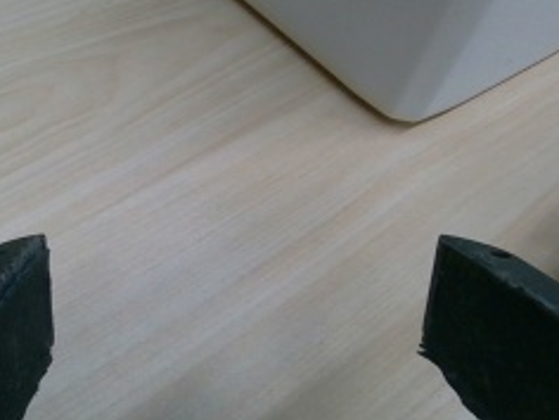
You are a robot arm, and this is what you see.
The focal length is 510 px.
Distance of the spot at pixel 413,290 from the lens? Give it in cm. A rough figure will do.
Roughly 17 cm from the viewpoint.
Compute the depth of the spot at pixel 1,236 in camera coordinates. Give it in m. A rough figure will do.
I'd say 0.15 m.
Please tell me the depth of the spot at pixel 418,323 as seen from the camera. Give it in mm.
The spot at pixel 418,323 sits about 162 mm away.
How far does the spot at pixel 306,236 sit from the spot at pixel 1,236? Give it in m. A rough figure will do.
They're about 0.10 m apart.
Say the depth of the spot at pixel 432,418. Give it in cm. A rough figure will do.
The camera is 15 cm from the spot at pixel 432,418.
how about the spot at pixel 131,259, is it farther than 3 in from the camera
yes
